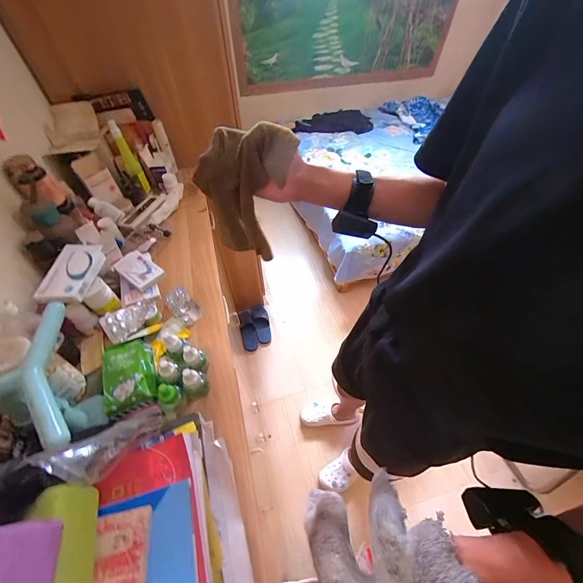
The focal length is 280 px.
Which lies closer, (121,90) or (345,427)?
(121,90)

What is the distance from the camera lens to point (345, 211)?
446 millimetres

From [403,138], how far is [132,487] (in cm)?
254.3

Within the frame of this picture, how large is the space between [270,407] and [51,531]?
48.36 inches

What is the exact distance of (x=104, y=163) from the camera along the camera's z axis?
0.765m

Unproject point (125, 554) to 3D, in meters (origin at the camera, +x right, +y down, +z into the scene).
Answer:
(-0.197, 0.311, 0.326)

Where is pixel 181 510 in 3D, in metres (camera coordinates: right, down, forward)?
(-0.138, 0.276, 0.348)

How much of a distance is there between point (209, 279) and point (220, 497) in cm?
58.3

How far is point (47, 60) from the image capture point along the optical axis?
71.2 cm

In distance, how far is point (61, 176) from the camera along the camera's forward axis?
0.707 m

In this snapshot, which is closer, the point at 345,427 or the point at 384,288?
the point at 384,288

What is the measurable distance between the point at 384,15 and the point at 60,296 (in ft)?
8.319

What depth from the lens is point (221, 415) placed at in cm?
50.0

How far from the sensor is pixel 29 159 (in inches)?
22.85

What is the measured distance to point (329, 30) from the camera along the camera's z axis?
1.963 meters

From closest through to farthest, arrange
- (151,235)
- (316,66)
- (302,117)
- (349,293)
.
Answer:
(151,235) → (349,293) → (316,66) → (302,117)

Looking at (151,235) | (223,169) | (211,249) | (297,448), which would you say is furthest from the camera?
(297,448)

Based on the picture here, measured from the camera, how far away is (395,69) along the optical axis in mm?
2234

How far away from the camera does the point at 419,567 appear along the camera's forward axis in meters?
0.201

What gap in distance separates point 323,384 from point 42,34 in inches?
65.96

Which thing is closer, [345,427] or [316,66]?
[345,427]

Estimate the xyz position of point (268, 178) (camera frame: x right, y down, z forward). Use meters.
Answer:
(-0.038, -0.183, 0.448)

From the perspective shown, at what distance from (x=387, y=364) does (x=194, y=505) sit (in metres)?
0.360
